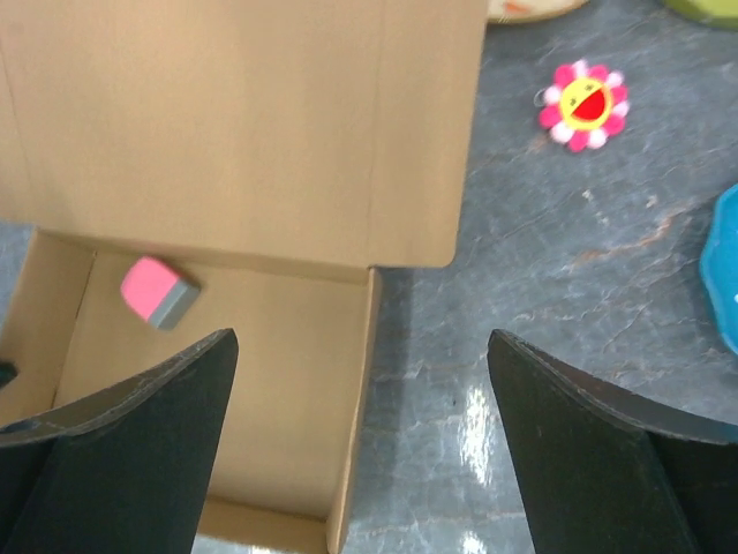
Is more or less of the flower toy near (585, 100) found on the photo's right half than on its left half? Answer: more
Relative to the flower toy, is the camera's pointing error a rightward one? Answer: no
